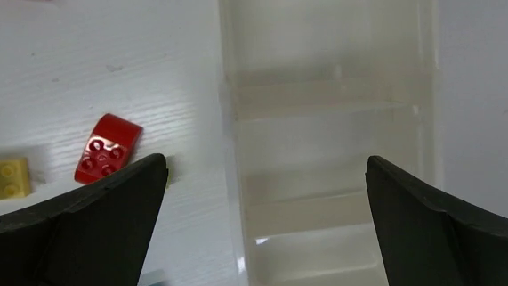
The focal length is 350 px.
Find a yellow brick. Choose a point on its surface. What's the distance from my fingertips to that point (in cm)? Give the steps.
Where the fingertips would meet: at (264, 163), depth ≈ 14.9 cm
Yellow brick: at (6, 176), depth ≈ 27.6 cm
Forward = object depth - fingertip depth = 27.6 - 14.9 = 12.7 cm
Right of the fingertips ≈ -21.2 cm
Down from the fingertips ≈ 2.8 cm
Distance = √(forward² + right² + down²) = √(12.7² + (-21.2)² + 2.8²) = 24.9 cm
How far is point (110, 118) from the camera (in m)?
0.288
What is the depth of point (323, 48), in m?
0.307
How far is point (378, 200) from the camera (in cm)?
13.1
